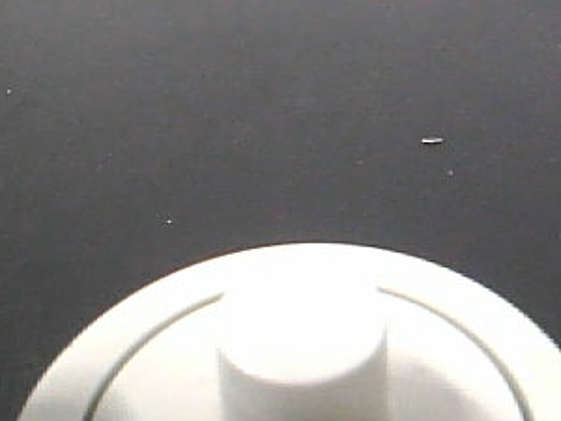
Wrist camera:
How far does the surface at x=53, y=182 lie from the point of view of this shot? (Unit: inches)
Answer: Approximately 13.0 inches.
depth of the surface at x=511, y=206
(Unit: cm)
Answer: The camera is 30.3 centimetres from the surface at x=511, y=206.
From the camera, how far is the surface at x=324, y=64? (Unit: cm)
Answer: Roughly 39.2 centimetres.
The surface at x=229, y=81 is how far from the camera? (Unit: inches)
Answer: I'd say 15.1 inches.
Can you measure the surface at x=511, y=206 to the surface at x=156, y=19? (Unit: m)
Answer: It comes to 0.211 metres.
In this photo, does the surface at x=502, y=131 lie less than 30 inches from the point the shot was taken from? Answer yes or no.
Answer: Yes.
